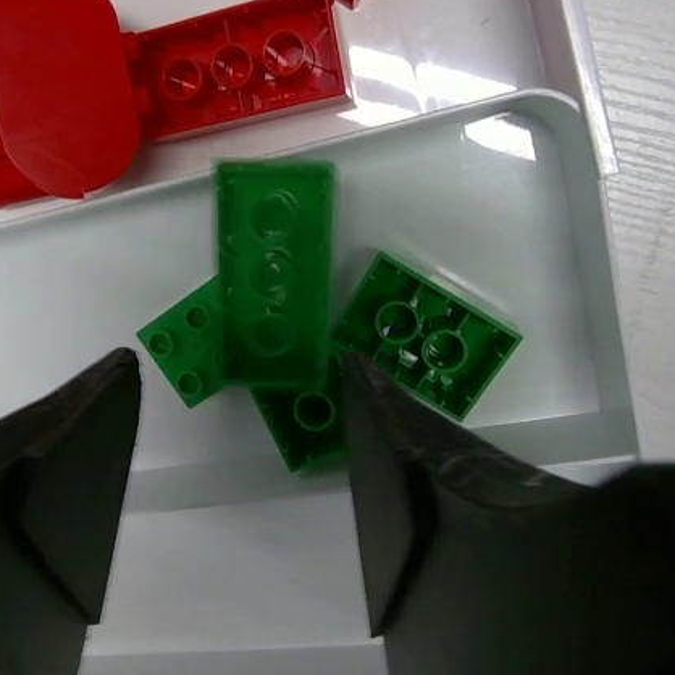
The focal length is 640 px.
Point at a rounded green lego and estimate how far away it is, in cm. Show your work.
Location: (398, 323)
Edge pixels: (377, 332), (416, 312)
Size in the image = √((416 − 377)² + (332 − 312)²) = 44 px
Physical size ≈ 1.3 cm
Distance = focal length × physical size ÷ size in the image = 640 × 1.3 ÷ 44 = 18.9 cm
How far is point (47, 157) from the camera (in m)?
0.177
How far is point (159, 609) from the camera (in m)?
0.253
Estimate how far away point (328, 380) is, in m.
0.194
